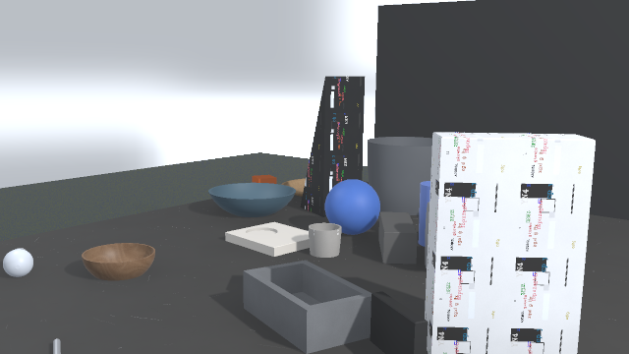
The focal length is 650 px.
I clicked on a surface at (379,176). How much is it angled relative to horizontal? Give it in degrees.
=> 85 degrees
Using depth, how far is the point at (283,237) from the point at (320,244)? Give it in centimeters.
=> 5.9 centimetres
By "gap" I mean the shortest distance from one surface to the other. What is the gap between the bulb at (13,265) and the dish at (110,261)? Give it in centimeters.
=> 4.5 centimetres
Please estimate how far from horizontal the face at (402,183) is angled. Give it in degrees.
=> 84 degrees
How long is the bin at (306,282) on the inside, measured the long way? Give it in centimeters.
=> 8.8 centimetres
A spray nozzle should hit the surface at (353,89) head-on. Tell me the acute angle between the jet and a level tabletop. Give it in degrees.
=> 0 degrees
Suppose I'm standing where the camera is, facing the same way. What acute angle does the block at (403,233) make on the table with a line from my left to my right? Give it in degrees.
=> 87 degrees
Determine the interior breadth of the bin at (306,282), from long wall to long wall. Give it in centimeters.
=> 4.7 centimetres
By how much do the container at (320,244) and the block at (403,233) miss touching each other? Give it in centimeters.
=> 4.4 centimetres
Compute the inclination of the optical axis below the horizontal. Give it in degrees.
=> 10 degrees
